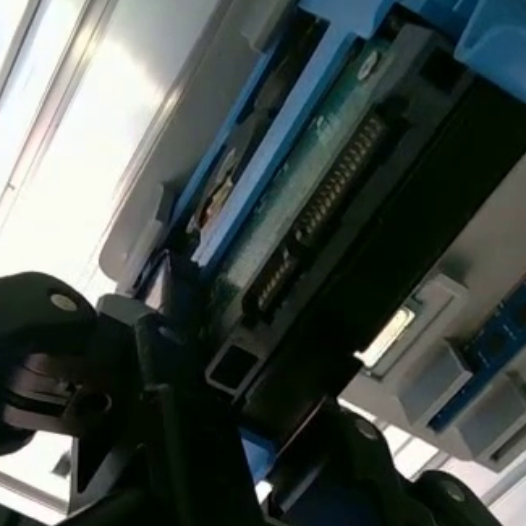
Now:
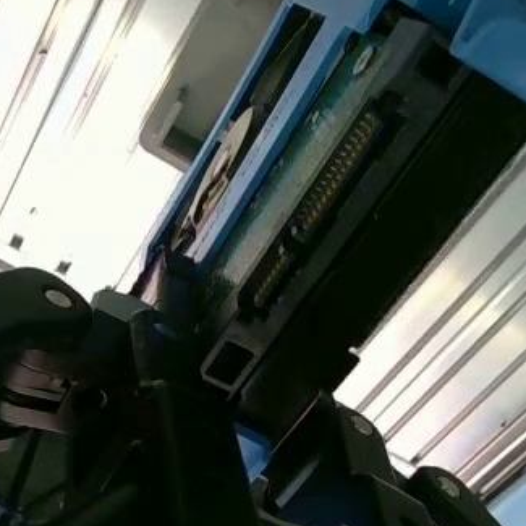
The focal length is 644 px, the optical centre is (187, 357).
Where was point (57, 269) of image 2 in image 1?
out of view
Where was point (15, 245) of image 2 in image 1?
out of view
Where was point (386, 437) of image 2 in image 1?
out of view
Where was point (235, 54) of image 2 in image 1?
hidden
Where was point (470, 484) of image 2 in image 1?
out of view
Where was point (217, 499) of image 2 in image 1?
on the gripper
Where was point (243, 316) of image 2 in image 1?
moved
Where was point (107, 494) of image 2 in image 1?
on the gripper
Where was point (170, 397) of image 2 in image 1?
on the gripper
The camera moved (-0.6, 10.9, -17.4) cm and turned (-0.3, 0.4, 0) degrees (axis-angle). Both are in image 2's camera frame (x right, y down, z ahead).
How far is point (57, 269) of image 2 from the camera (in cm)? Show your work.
In image 1: out of view, so can't triangulate
Depth by eye ≈ 50.9 cm
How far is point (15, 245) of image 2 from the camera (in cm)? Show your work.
In image 1: out of view, so can't triangulate
Depth by eye ≈ 49.8 cm
